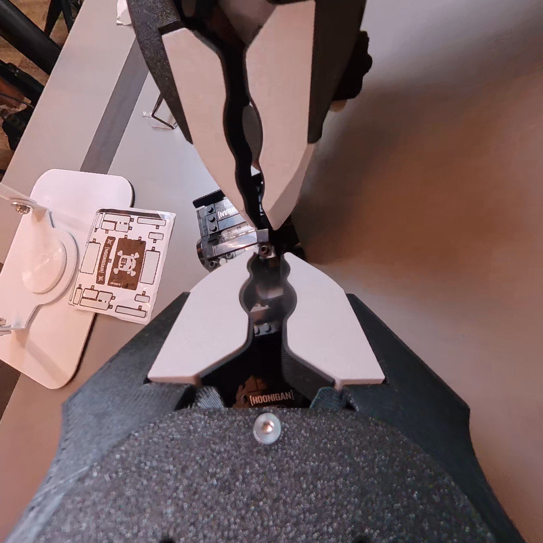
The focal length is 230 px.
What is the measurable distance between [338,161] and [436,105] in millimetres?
77

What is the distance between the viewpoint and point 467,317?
0.461 feet

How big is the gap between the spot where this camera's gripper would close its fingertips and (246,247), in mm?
25

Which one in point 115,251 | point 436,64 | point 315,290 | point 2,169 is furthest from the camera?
point 2,169

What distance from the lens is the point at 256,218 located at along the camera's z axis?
0.466ft

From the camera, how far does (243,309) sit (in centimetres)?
8.6

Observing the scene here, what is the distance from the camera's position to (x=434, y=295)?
0.148 meters

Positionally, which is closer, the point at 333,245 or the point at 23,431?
the point at 333,245

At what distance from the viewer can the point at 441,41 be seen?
6.82 inches

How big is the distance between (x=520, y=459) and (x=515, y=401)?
29 mm

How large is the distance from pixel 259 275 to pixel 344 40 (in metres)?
0.114

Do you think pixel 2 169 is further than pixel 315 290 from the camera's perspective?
Yes

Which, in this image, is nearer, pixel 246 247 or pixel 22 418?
pixel 246 247

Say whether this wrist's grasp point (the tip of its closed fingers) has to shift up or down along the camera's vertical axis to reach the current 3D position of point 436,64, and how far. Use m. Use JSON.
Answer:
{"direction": "up", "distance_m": 0.147}

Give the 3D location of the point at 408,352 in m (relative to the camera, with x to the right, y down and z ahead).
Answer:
(0.043, 0.025, 0.071)

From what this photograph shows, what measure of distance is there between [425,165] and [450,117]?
0.039 meters

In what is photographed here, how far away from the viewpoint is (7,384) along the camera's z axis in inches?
9.84

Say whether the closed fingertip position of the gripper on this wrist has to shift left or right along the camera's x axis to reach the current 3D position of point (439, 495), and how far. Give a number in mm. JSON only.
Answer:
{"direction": "right", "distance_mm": 31}

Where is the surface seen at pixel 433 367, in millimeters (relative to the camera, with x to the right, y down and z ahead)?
(101, 60, 141)

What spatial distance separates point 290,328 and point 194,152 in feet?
0.725

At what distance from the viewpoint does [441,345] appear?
0.142 m

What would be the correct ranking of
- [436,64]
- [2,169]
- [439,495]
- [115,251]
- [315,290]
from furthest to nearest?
[2,169]
[115,251]
[436,64]
[315,290]
[439,495]

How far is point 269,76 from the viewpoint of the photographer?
8.9 cm

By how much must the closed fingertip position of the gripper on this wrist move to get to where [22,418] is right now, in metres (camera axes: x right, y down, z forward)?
(-0.256, 0.161, 0.091)

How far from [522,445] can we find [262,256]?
177 mm

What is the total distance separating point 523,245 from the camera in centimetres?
13.8

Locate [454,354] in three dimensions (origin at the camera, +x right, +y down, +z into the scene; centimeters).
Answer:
(11.2, 5.1, 14.0)
